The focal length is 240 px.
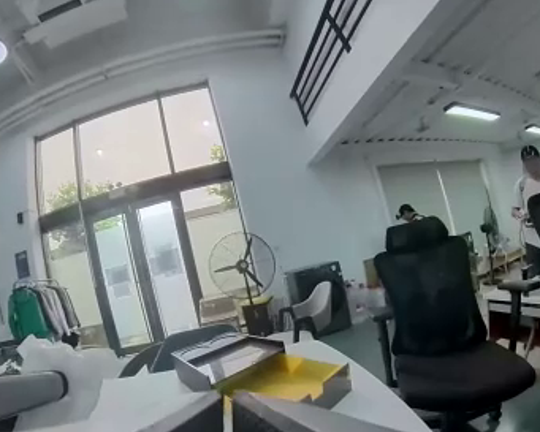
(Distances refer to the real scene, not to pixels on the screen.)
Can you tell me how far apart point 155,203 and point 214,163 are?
3.755 feet

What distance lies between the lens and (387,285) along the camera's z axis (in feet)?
3.96

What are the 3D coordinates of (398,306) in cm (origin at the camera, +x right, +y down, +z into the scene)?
(67.7, 43.2, 112.9)

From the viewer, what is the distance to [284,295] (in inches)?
131.31

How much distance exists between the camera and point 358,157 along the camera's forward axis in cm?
416.9

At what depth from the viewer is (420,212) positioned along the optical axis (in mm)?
4217

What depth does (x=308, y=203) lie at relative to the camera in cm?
381.8

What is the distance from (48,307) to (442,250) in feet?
13.25

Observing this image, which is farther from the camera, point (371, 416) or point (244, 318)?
point (244, 318)

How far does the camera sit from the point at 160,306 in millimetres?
3245

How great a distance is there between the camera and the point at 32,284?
2228 mm

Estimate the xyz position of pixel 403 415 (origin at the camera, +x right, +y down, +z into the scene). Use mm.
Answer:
(212, 276, 260)

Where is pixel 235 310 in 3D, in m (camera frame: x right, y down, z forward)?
(-0.438, 1.227, 2.915)

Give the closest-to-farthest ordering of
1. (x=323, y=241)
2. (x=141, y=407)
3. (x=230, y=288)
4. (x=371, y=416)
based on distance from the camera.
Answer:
(x=371, y=416), (x=141, y=407), (x=230, y=288), (x=323, y=241)

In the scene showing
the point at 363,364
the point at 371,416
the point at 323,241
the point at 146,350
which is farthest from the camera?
the point at 323,241

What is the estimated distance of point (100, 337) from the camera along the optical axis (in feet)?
9.56

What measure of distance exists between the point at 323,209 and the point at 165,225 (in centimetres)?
250.1

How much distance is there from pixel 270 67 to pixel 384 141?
2425mm

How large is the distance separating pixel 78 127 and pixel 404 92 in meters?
5.20

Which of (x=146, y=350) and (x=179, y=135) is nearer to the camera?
(x=146, y=350)

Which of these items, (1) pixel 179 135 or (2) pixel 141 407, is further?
(1) pixel 179 135

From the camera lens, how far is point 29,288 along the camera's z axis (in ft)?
6.81

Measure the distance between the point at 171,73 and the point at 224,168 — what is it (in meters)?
2.06
